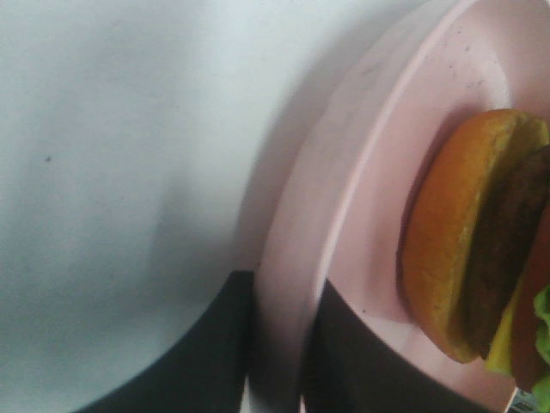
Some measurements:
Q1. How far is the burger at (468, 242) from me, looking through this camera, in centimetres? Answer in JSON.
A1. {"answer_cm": 14.5}

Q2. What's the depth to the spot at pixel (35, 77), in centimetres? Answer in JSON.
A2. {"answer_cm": 8.7}

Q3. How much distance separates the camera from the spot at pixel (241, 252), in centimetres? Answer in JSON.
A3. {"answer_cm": 12.8}

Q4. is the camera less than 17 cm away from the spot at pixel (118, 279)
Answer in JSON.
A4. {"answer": true}

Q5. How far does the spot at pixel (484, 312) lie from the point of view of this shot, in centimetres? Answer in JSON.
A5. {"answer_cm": 14.1}

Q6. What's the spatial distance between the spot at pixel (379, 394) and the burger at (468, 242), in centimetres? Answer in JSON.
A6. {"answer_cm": 9.6}

